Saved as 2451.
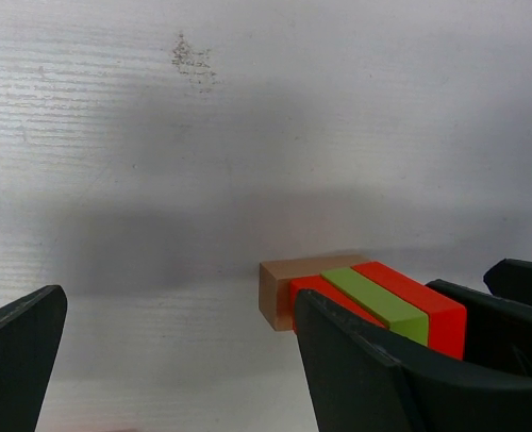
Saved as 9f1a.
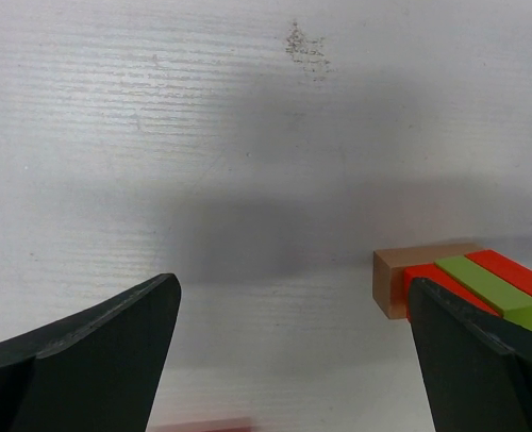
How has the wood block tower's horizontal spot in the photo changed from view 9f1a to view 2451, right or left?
left
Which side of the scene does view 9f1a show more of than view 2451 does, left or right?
left
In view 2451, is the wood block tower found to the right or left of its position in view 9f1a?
left
